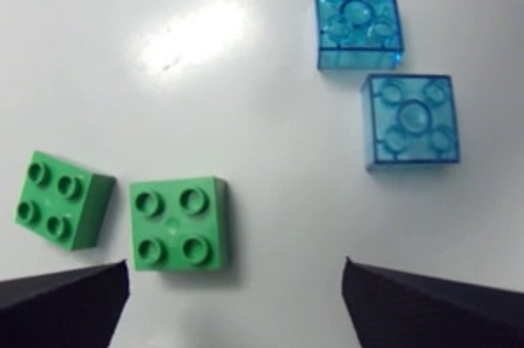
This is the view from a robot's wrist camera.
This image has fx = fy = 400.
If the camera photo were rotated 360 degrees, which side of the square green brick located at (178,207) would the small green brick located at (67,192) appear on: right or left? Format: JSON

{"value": "left"}

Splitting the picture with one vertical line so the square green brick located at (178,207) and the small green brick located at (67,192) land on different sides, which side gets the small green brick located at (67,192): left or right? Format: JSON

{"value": "left"}

